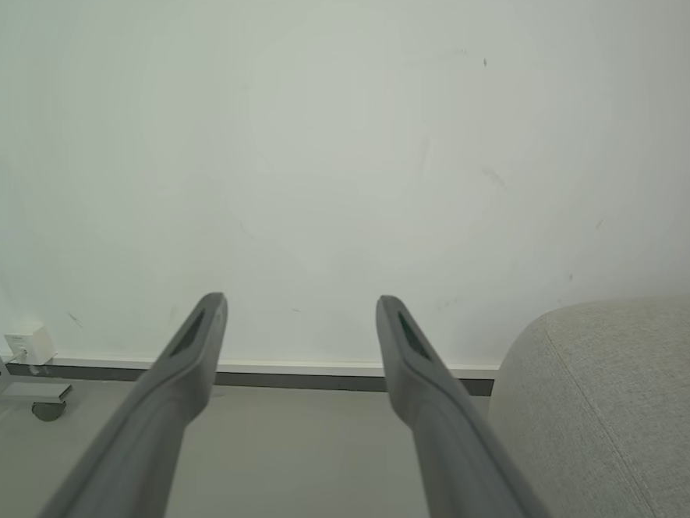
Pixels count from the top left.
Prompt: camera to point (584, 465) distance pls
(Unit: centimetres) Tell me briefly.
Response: 29.2cm.

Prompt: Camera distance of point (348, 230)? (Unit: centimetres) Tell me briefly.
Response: Point (348, 230) sits about 66.9cm away.

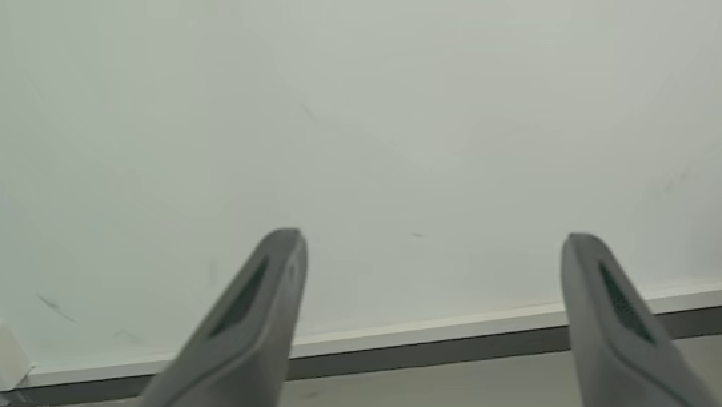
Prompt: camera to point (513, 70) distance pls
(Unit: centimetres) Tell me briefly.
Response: 63.1cm.

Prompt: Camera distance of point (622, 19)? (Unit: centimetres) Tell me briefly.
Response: Point (622, 19) sits about 58.1cm away.

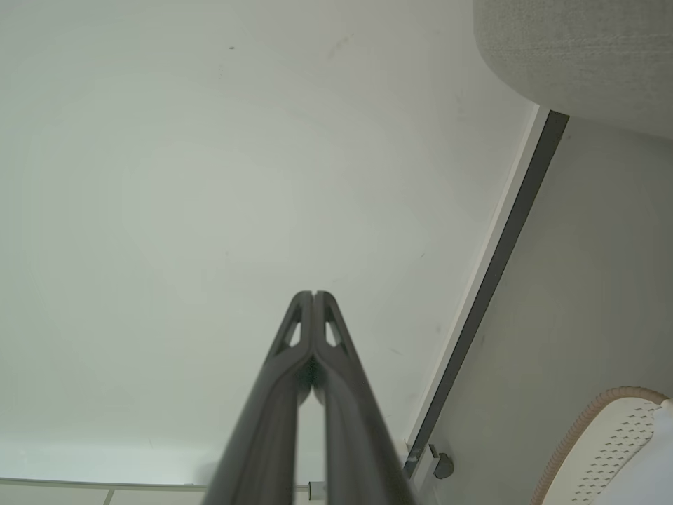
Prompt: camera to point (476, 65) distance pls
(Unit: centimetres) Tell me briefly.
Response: 58.3cm.

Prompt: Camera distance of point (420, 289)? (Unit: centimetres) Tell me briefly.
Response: Point (420, 289) sits about 77.3cm away.

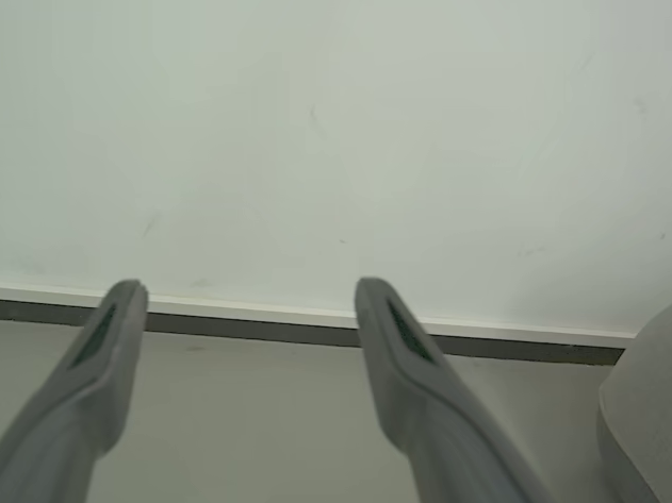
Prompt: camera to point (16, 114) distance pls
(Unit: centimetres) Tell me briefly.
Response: 58.1cm.

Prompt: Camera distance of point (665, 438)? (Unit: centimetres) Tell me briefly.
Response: Point (665, 438) sits about 61.4cm away.

